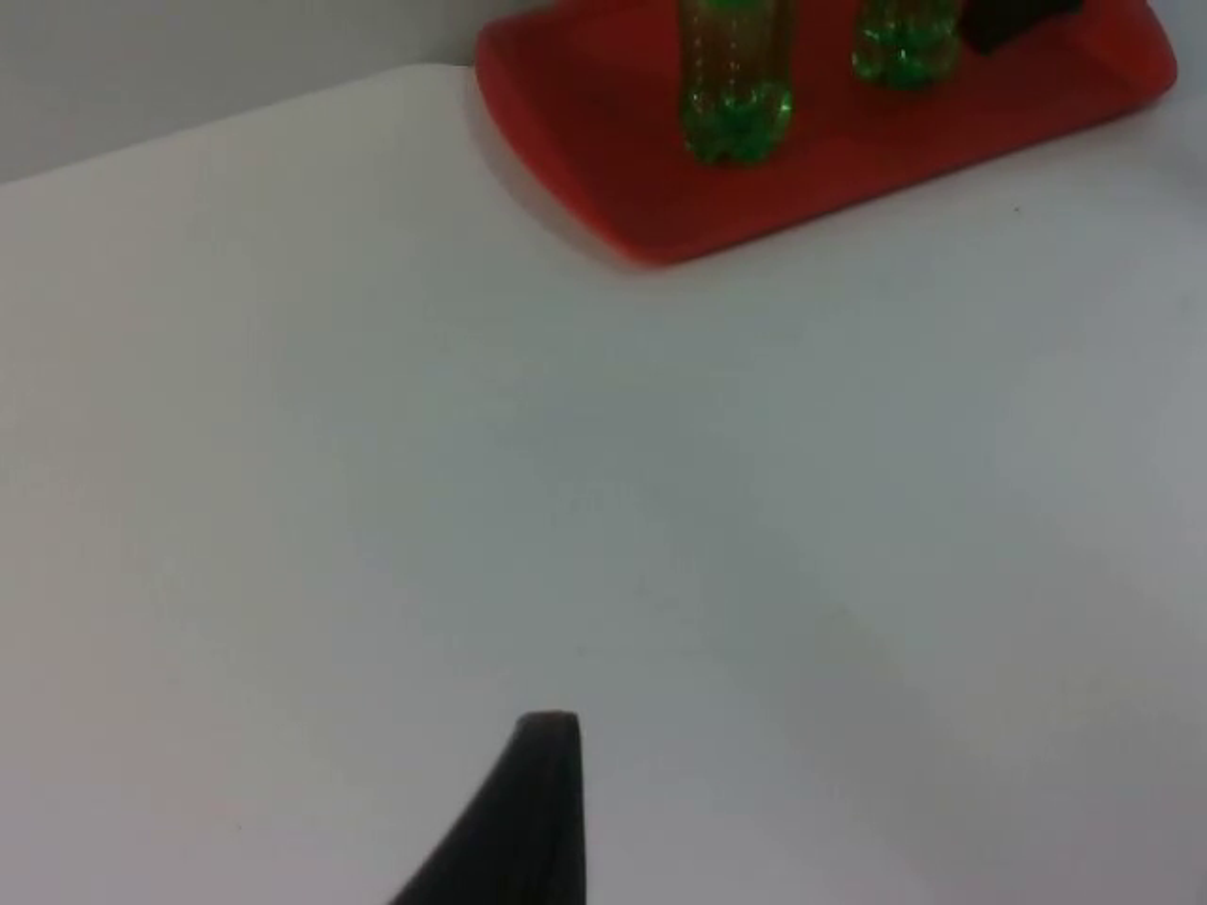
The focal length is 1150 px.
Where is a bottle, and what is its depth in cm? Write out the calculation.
Position in the image: (736, 42)
Endpoints: (681, 82), (791, 82)
Size in the image = 791 − 681 = 110 px
Physical size ≈ 5.9 cm
Distance = focal length × physical size / size in the image = 1150 × 5.9 / 110 = 61.7 cm
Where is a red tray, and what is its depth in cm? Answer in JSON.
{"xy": [576, 76], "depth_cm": 71.0}
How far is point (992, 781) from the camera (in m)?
0.42
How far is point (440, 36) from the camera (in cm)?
73.1
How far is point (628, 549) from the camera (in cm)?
49.0
